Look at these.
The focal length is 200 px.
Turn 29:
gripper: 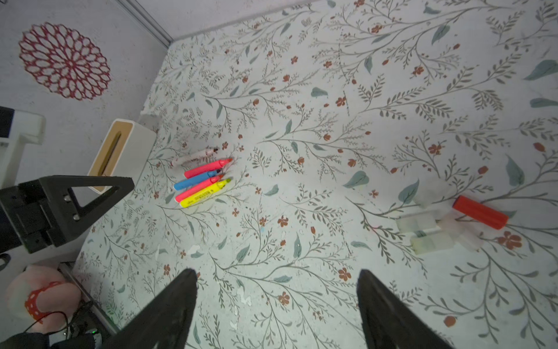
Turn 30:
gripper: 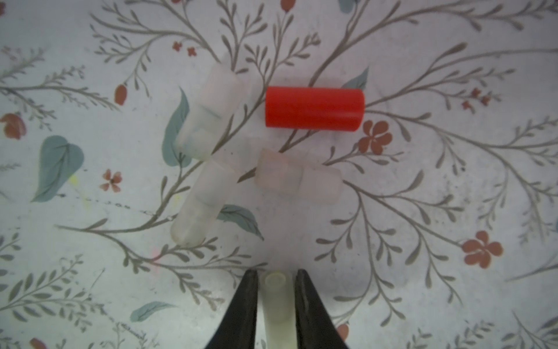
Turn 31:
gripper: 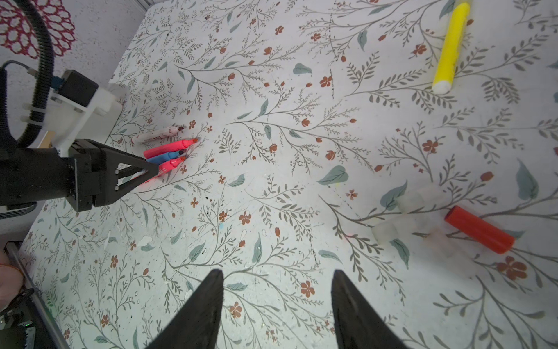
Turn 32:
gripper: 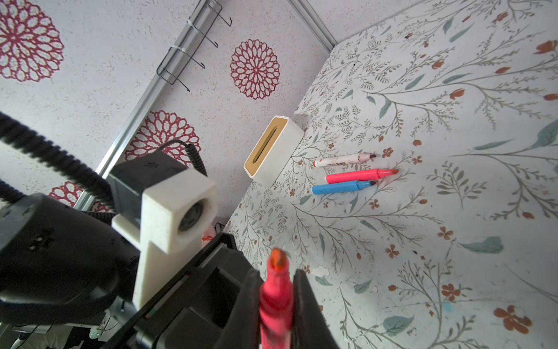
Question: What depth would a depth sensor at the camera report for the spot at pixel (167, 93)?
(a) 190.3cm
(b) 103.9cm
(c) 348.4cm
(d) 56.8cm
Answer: d

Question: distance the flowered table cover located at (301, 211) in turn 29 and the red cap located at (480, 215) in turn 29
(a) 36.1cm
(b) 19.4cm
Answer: b

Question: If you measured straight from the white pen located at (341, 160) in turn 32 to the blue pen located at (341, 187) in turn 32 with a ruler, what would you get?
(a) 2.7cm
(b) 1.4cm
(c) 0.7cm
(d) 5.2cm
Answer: d

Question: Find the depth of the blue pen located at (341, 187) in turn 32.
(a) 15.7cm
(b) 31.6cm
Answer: b

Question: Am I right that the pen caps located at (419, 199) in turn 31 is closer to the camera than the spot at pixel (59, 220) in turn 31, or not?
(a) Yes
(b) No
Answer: a

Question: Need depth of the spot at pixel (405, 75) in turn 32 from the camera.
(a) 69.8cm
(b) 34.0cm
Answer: b

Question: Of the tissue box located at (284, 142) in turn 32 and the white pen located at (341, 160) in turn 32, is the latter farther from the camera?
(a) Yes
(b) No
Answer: b

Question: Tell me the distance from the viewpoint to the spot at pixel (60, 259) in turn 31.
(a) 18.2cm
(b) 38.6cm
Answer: b

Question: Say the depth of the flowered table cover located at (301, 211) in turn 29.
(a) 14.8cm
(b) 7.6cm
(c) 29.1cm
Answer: c

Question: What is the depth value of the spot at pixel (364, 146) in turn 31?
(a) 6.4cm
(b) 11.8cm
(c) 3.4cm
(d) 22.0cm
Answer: d

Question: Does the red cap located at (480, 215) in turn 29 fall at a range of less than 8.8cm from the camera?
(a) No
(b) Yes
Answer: a

